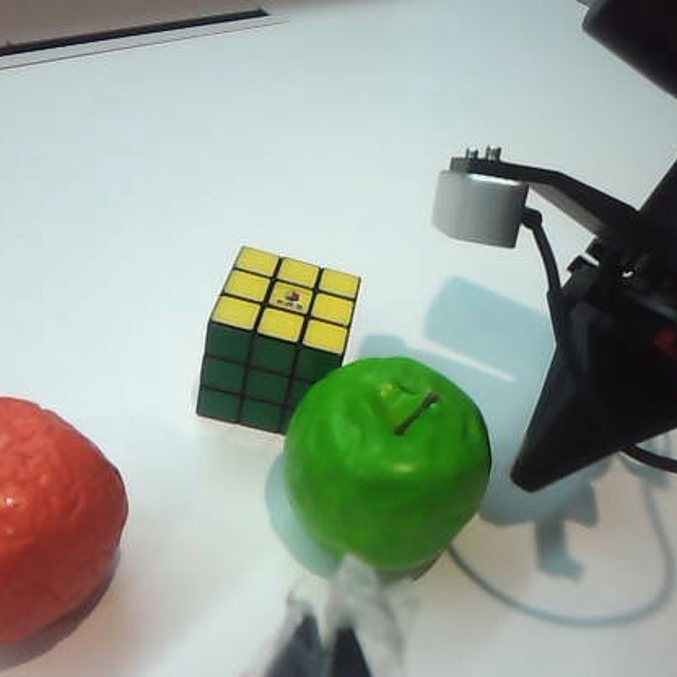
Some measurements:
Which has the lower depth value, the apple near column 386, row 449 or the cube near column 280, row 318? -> The apple, it seems.
